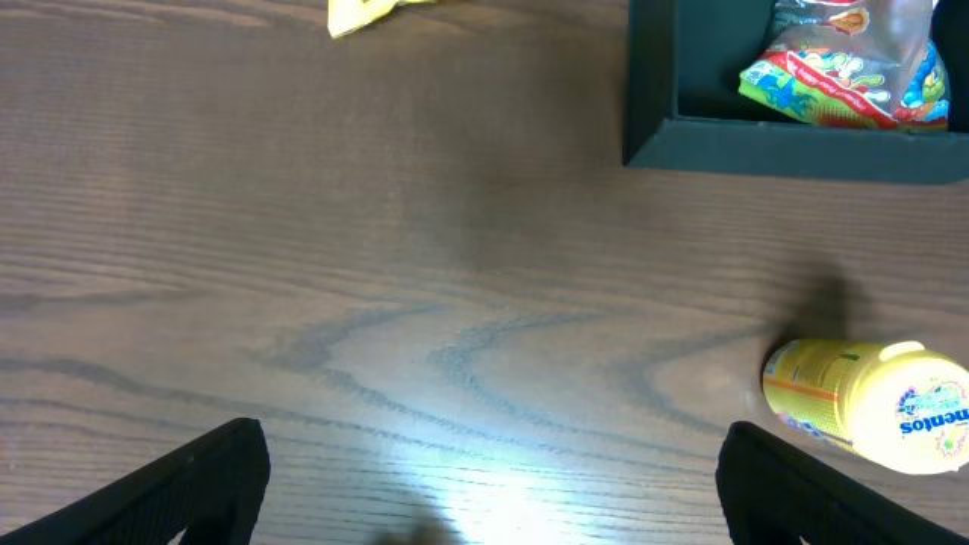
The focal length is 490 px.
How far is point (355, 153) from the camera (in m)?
0.32
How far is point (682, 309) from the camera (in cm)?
30.7
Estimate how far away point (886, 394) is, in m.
0.21
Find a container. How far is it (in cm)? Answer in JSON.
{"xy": [872, 395], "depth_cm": 21.3}
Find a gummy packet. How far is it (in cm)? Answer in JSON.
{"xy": [850, 70], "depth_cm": 26.8}
